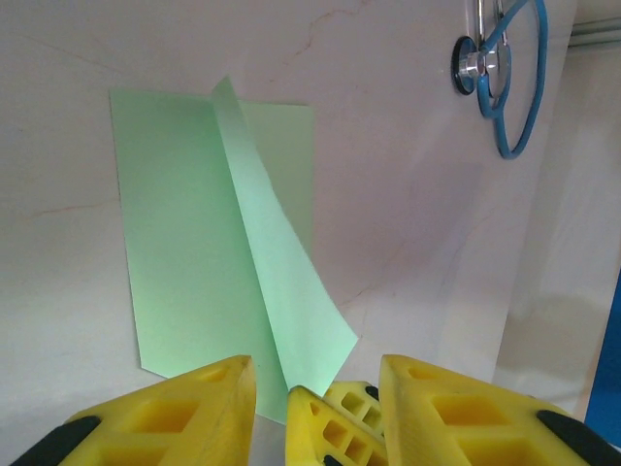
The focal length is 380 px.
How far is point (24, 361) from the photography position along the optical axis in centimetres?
11.7

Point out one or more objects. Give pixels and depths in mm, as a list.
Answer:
- ridge (254, 252): 175 mm

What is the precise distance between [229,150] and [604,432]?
730 millimetres

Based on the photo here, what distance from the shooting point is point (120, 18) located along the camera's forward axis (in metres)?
0.120

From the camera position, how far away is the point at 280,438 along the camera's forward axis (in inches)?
8.70

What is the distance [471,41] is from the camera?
0.316 metres

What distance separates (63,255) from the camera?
0.120m

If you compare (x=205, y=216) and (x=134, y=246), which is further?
(x=205, y=216)

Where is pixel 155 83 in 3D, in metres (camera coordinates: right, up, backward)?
(-0.054, 0.052, -0.132)

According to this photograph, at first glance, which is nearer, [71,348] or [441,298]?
[71,348]

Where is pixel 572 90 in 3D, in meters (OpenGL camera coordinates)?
(0.464, 0.251, -0.669)

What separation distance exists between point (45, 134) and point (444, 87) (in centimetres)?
27.9

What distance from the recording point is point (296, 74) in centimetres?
18.0

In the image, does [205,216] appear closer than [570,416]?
No

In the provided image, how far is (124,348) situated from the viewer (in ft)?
0.460

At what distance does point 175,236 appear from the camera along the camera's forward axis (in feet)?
0.485

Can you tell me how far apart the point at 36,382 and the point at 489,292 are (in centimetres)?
50.5

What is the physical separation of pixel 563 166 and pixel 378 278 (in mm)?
572
